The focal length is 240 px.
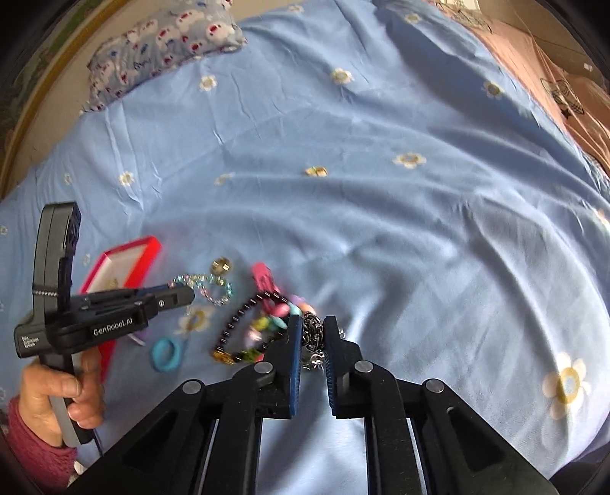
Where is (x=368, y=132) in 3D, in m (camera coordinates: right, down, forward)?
(0.104, -0.229, 0.363)

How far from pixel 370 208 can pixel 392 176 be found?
7.3 cm

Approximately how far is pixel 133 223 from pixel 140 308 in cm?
50.2

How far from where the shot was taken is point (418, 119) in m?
0.351

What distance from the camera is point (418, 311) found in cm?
14.0

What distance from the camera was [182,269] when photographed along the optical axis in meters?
0.280

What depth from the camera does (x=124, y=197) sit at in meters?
0.467

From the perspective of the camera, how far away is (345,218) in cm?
22.6

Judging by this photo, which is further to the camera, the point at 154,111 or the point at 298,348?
the point at 154,111

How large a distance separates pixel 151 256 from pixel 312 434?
36.8 cm

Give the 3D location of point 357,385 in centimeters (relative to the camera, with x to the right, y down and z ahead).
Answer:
(1.6, 4.2, 7.0)

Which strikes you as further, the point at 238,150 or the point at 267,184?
the point at 238,150

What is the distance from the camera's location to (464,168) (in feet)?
0.751

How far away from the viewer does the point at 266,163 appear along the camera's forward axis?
39.2 cm

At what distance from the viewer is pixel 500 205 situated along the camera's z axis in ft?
0.519

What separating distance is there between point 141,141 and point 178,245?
1.301ft

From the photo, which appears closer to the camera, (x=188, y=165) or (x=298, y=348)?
(x=298, y=348)
